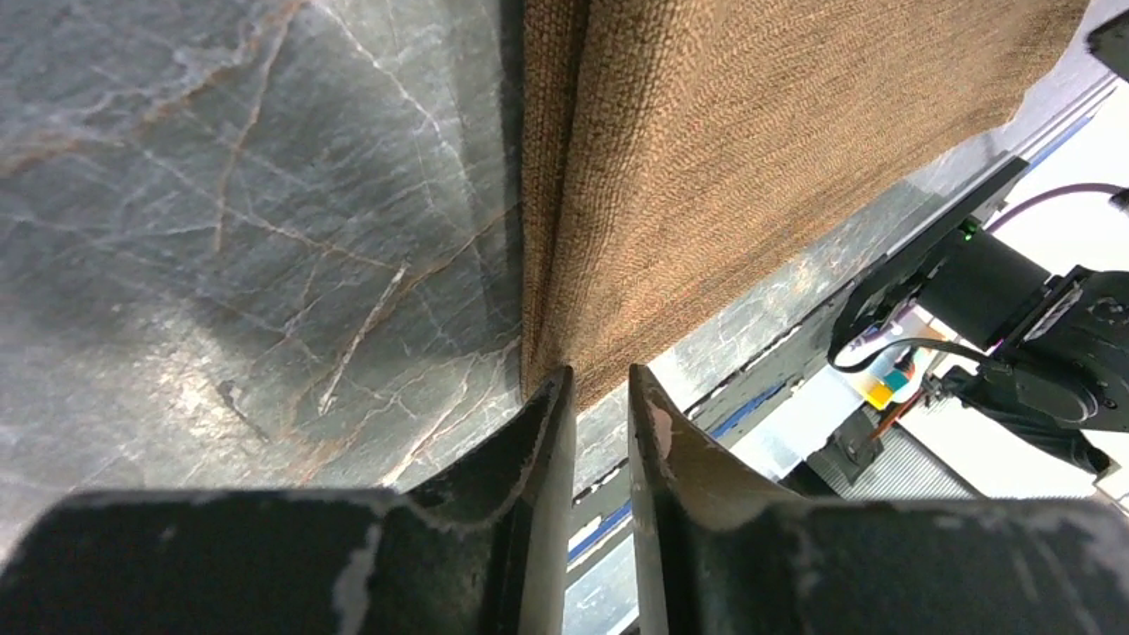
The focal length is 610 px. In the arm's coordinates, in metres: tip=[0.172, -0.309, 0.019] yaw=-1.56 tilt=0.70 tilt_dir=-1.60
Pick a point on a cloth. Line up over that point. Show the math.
Cloth: pixel (752, 86)
Going straight down, the gripper lands at: (579, 355)
Error right in the picture ≈ 0.048 m
Error up in the picture ≈ 0.055 m
Picture right, in the arm's axes = (cos(yaw), sin(yaw)) = (cos(-1.56), sin(-1.56)) = (0.011, -1.000)
Picture up, in the arm's axes = (-sin(yaw), cos(yaw)) = (1.000, 0.011)
Move = error right * picture right + error up * picture up = 0.048 * (0.011, -1.000) + 0.055 * (1.000, 0.011) = (0.056, -0.047) m
Goal = tip + move = (0.172, -0.309) + (0.056, -0.047) = (0.228, -0.356) m
Length of the move = sqrt(0.056^2 + (-0.047)^2) = 0.073 m
Lined up before moving (within 0.02 m)? 0.073 >= 0.02, so no
